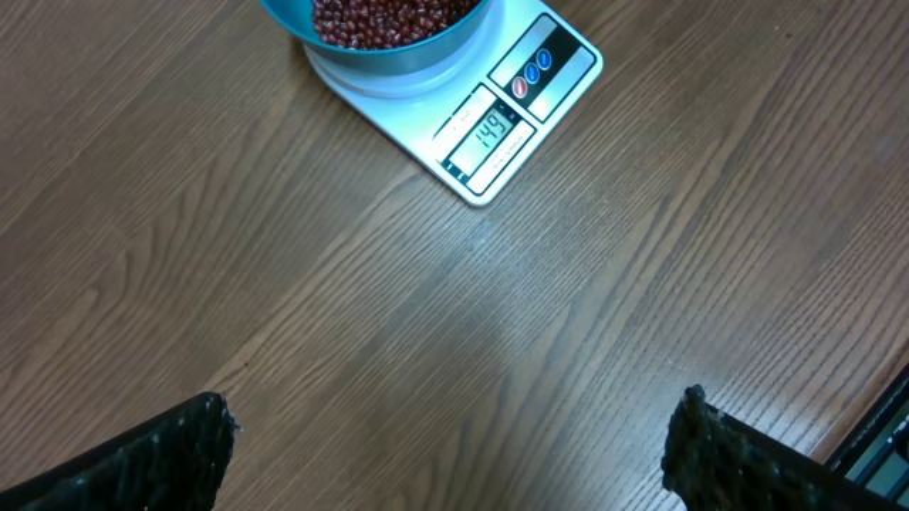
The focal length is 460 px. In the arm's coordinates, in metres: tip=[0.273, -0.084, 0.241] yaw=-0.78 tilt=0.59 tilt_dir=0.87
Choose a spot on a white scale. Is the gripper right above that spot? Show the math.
White scale: at (496, 121)
Spot straight below the gripper: (473, 346)
Offset right in the picture ≈ 0.016 m
Offset up in the picture ≈ 0.165 m
Picture right, in the arm's axes = (cos(yaw), sin(yaw)) = (cos(-0.78), sin(-0.78)) = (0.711, -0.703)
Picture up, in the arm's axes = (-sin(yaw), cos(yaw)) = (0.703, 0.711)
Move = offset right · picture right + offset up · picture up = 0.016 · (0.711, -0.703) + 0.165 · (0.703, 0.711) = (0.127, 0.106) m
New position = tip + move = (0.273, -0.084) + (0.127, 0.106) = (0.400, 0.022) m
Distance to move = √(0.127² + 0.106²) = 0.165 m
Lined up (within 0.02 m)? 0.165 ≥ 0.02, so no
